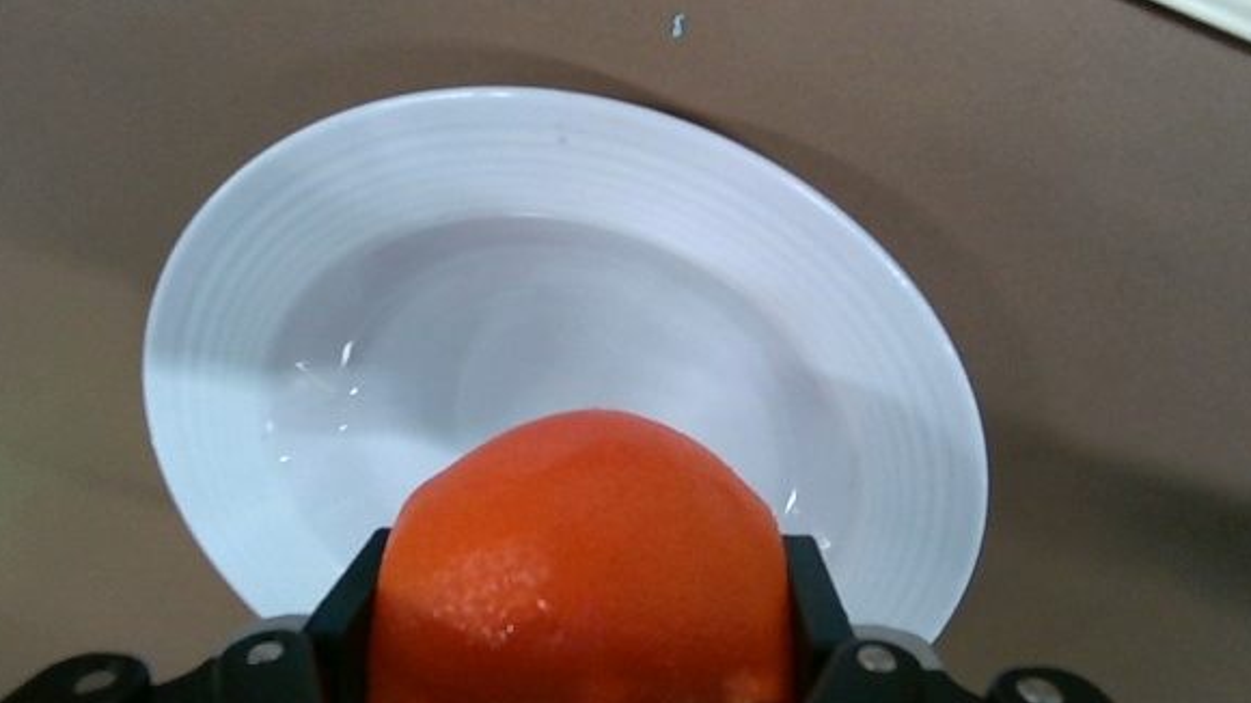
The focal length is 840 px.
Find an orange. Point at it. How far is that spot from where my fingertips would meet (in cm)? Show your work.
Where the fingertips would meet: at (594, 597), depth ≈ 16.4 cm
Orange: at (581, 611), depth ≈ 11.6 cm
Forward = object depth - fingertip depth = 11.6 - 16.4 = -4.8 cm
Right of the fingertips ≈ 0.1 cm
Down from the fingertips ≈ -1.6 cm
Distance = √(forward² + right² + down²) = √((-4.8)² + 0.1² + (-1.6)²) = 5.1 cm
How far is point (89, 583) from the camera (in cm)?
31.3
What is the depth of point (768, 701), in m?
0.121
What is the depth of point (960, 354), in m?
0.217
